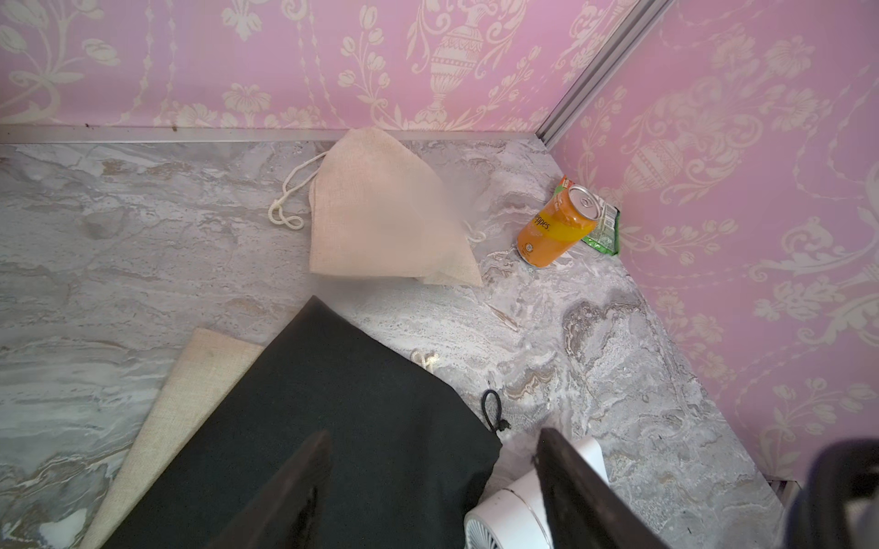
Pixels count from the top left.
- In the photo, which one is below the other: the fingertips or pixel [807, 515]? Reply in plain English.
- Pixel [807, 515] appears below the fingertips in the photo.
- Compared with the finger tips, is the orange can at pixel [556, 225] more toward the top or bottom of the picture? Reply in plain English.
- The orange can at pixel [556, 225] is nearer the top of the picture than the finger tips.
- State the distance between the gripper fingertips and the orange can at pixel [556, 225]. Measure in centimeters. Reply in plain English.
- The separation between the fingertips and the orange can at pixel [556, 225] measures 36.8 cm.
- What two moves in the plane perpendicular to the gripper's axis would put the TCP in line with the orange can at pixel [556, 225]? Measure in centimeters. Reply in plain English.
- Aligning the claw with the orange can at pixel [556, 225] in the gripper's frame takes 16.0 cm to the right and 4.8 cm down.
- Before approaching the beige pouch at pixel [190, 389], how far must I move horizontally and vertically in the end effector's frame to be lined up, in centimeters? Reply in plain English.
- The alignment correction needed for the beige pouch at pixel [190, 389] in gripper coordinates is 19.7 cm to the left and 10.4 cm down.
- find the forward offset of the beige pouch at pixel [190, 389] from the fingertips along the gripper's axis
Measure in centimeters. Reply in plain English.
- Only counting the approach direction, the beige pouch at pixel [190, 389] is forward of the fingertip plane by 11.8 cm.
